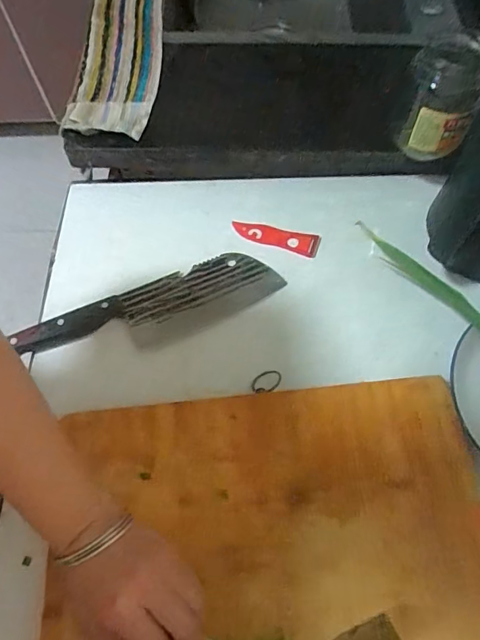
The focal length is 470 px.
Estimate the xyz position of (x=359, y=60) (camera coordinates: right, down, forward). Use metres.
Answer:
(0.161, -0.350, 0.638)

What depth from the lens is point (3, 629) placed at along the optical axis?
0.407 m

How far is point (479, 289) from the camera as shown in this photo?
1.704ft

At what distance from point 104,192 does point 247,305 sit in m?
0.250

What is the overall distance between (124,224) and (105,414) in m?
0.246

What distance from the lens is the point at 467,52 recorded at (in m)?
0.452

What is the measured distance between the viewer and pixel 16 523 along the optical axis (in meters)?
0.430

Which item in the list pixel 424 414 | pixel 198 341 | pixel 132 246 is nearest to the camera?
pixel 424 414

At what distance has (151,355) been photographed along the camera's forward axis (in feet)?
1.654

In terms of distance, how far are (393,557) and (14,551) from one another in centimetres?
32.8

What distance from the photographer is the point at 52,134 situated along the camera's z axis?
62.94 inches

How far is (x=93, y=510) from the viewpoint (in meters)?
0.360

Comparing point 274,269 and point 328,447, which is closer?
point 328,447

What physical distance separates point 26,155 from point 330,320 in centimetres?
152.7

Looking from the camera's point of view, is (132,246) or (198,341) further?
(132,246)

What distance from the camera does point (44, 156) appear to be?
5.378 ft

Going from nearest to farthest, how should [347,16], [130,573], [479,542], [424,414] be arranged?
[130,573] < [479,542] < [424,414] < [347,16]

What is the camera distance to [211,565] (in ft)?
1.277

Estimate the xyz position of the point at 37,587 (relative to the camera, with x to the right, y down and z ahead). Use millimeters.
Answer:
(-175, 232, 414)

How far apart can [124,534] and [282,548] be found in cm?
12.9

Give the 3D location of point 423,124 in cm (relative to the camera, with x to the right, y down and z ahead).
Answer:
(19.0, -20.2, 48.8)

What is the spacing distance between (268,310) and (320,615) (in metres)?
0.287

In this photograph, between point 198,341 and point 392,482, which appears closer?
point 392,482
